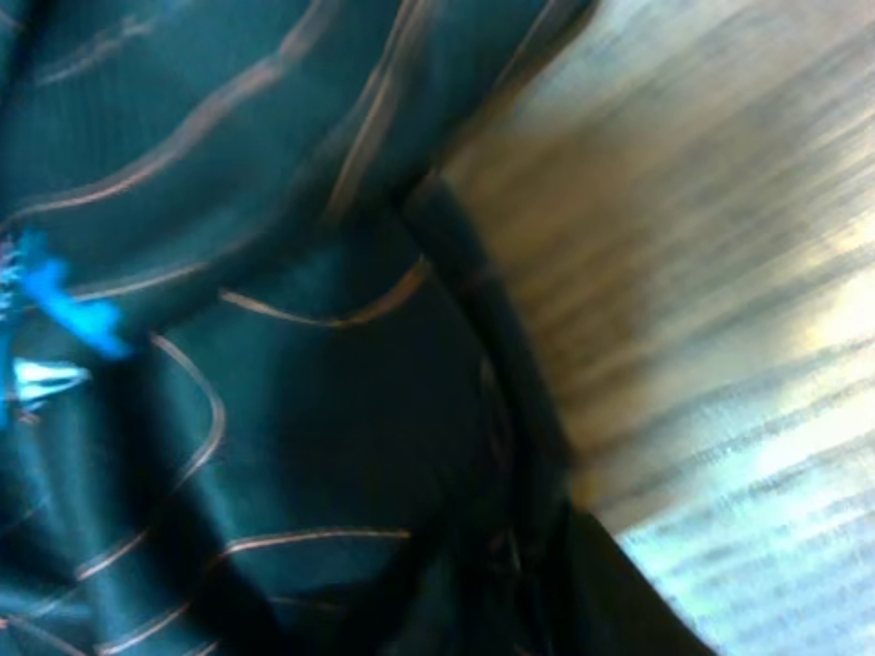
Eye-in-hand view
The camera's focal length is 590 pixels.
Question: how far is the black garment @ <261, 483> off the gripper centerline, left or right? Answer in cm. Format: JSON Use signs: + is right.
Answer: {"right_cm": -3.6}

